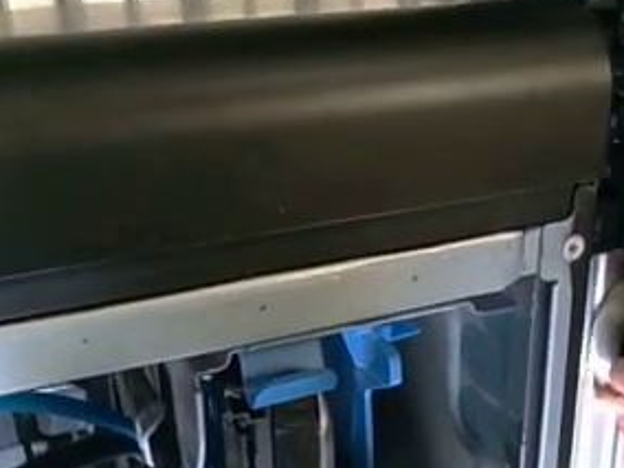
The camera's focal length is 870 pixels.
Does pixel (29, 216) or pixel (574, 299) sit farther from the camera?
pixel (574, 299)
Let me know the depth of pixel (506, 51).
about 5.8 inches
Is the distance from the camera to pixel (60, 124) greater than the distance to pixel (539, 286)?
no
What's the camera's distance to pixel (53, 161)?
about 4.7 inches
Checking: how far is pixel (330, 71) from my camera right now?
about 5.3 inches
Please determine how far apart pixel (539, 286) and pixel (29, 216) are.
about 3.8 inches
